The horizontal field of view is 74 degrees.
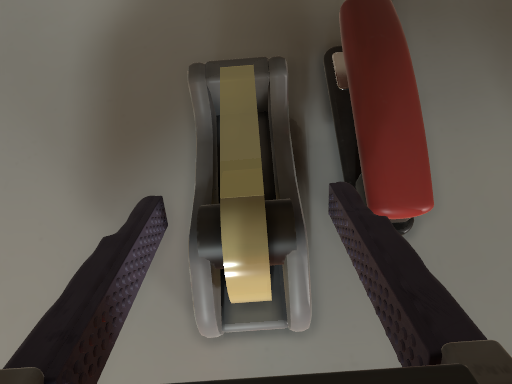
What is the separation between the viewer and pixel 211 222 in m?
0.16

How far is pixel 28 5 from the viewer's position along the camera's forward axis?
0.30 metres

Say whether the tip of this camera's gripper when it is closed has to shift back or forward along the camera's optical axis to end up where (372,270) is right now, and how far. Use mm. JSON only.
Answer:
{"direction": "back", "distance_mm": 61}

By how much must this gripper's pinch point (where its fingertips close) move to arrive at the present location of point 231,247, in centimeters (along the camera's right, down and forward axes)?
(-0.6, 1.7, -2.8)

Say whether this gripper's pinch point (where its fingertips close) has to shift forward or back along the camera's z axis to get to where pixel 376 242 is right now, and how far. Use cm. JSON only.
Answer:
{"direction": "back", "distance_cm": 5.6}

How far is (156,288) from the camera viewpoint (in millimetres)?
202

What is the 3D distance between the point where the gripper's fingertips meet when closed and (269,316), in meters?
0.06

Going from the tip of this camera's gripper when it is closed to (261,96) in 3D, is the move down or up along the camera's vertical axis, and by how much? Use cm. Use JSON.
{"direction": "up", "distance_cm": 6.4}

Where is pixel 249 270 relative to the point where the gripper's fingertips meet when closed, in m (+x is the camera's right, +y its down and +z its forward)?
(0.002, 0.027, -0.026)

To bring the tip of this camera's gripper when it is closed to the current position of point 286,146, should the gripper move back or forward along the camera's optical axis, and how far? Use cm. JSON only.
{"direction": "forward", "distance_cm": 2.9}

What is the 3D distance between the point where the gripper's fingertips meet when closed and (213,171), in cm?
3.7

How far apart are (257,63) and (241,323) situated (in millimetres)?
143

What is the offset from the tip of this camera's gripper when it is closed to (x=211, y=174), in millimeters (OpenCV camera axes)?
(-21, -16, 23)

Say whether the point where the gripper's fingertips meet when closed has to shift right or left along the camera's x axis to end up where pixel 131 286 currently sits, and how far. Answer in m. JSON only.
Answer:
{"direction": "left", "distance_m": 0.039}

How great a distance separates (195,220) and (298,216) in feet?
0.17

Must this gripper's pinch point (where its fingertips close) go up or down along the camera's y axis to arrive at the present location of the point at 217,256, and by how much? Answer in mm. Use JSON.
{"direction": "down", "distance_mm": 24}

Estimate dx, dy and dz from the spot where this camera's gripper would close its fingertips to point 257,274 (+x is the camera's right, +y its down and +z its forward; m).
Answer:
(0.005, 0.029, -0.026)

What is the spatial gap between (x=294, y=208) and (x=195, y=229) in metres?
0.05

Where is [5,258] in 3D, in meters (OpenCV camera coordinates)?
(-0.158, 0.042, 0.213)

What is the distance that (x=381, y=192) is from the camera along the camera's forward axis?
174mm
